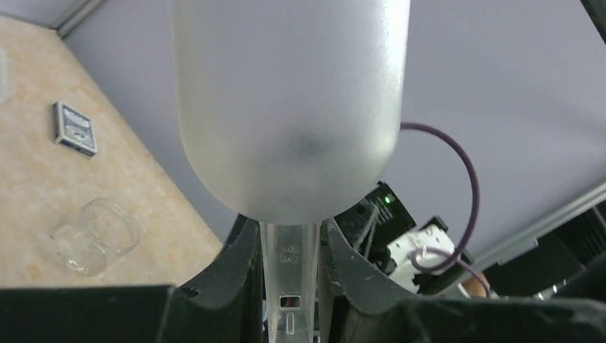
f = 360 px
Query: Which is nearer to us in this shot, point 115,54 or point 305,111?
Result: point 305,111
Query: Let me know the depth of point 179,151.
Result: 33.4 inches
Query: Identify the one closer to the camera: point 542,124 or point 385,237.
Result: point 385,237
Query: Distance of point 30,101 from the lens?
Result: 21.9 inches
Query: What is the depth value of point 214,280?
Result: 3.1 inches
